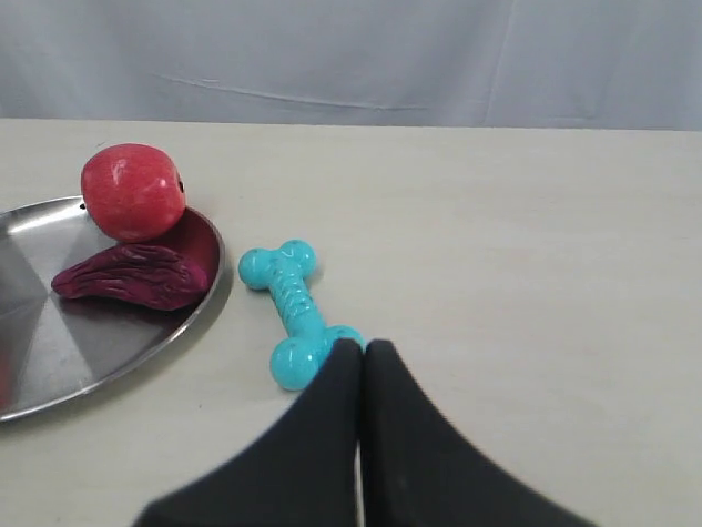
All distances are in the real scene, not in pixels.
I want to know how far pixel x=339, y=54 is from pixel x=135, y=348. 0.764 m.
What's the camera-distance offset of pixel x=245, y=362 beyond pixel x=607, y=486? 0.074 m.
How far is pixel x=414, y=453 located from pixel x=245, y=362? 0.306 m.
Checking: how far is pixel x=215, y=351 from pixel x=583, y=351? 0.247 m.
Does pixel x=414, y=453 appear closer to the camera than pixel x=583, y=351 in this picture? Yes.
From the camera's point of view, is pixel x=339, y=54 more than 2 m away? No.
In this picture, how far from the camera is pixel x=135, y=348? 0.377 m.
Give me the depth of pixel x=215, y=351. 0.377 m.
